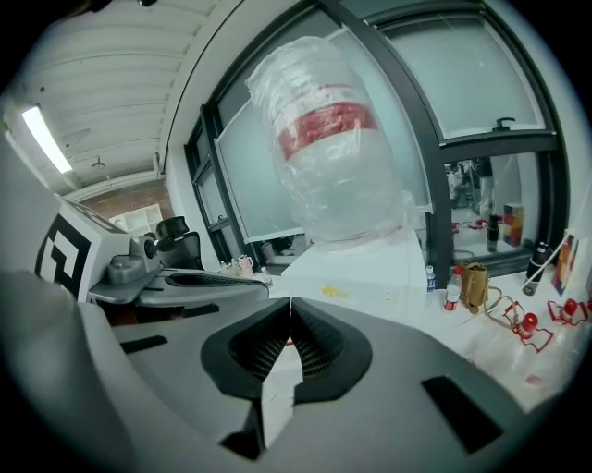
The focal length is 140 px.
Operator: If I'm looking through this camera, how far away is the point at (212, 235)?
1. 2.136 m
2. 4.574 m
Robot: 1.
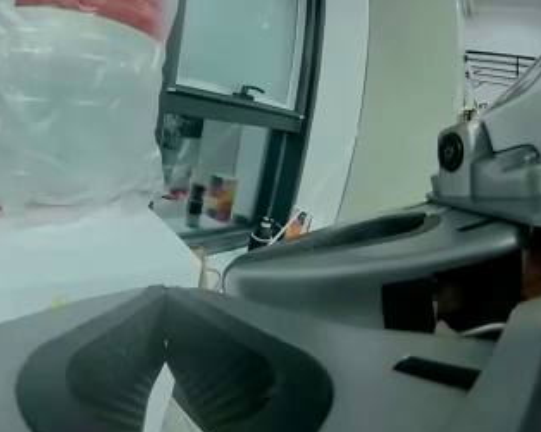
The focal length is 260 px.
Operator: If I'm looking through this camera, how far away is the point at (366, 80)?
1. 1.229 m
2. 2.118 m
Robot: 1.
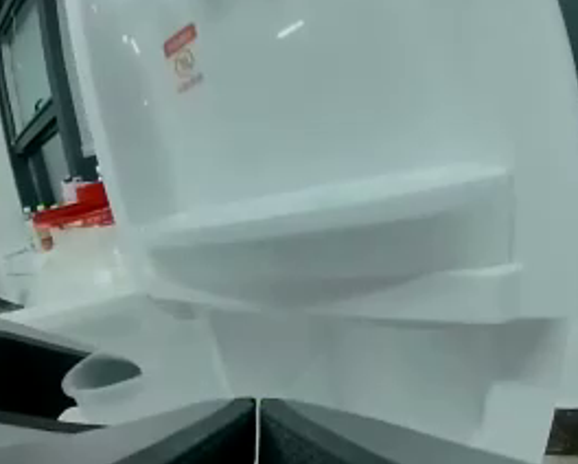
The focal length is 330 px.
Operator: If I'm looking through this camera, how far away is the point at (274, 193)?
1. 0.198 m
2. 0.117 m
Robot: 1.
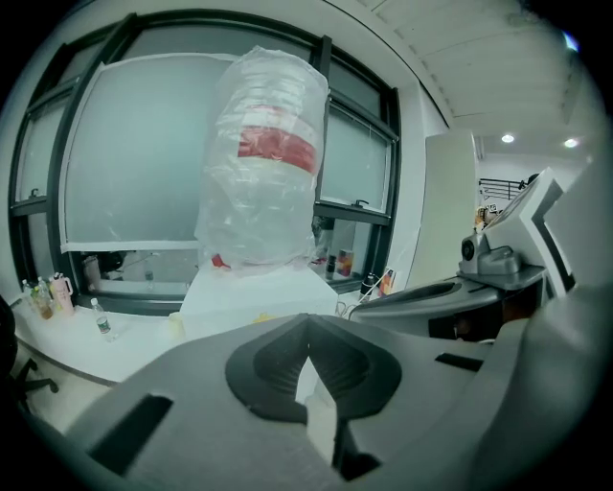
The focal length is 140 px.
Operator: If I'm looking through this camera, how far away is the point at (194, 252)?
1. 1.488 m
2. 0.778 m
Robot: 2.
